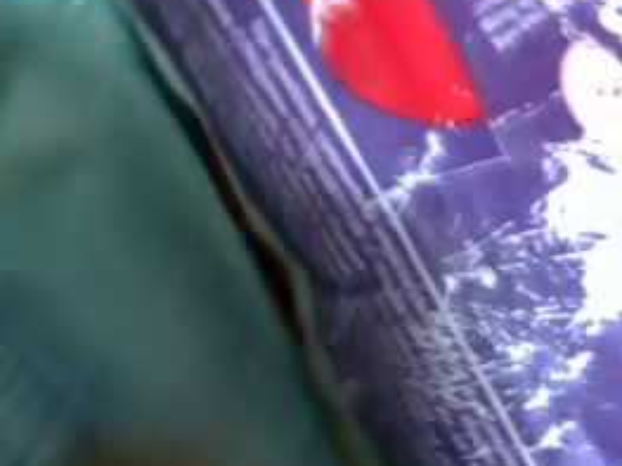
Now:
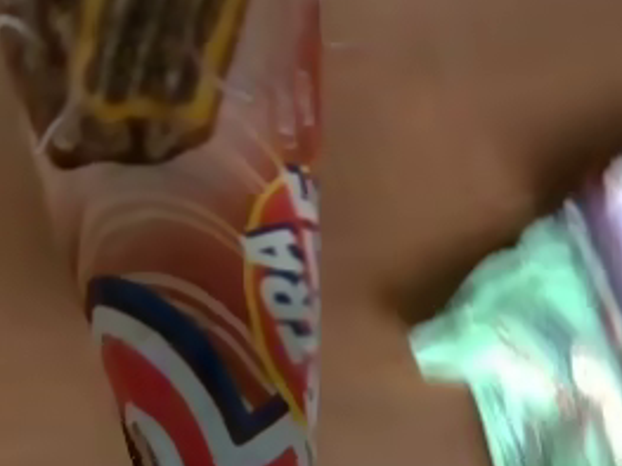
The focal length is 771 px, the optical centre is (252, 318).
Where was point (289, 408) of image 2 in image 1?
moved
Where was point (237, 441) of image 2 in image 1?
moved
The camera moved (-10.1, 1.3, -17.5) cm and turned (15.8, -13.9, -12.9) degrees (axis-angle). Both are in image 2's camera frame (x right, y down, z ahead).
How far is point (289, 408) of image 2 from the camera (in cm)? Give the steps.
In image 1: it moved, so can't triangulate
Estimated depth: about 7.2 cm
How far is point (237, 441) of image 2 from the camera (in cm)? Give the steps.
In image 1: it moved, so can't triangulate
Estimated depth: about 7.0 cm
